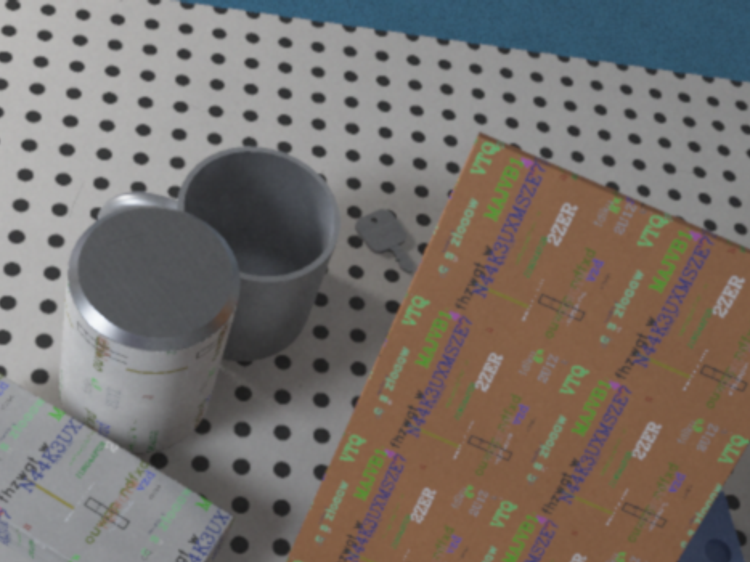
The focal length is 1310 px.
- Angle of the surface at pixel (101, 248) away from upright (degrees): 90 deg
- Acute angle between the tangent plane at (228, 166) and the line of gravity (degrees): 0 deg
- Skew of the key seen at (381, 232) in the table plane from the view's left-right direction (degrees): 55 deg
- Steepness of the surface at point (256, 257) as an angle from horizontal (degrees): 0 deg
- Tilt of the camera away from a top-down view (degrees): 35 deg
